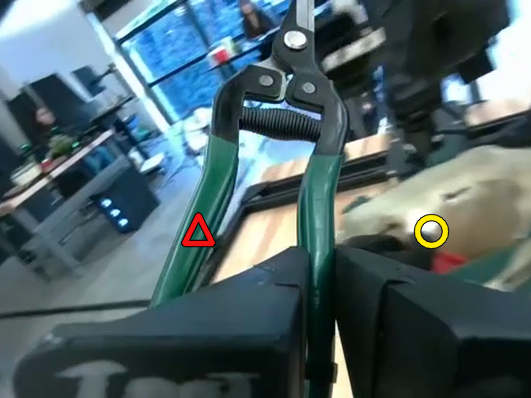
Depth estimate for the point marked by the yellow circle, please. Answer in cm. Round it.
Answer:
28 centimeters
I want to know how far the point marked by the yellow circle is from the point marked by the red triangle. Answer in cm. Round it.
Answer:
23 centimeters
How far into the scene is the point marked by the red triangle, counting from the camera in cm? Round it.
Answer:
11 centimeters
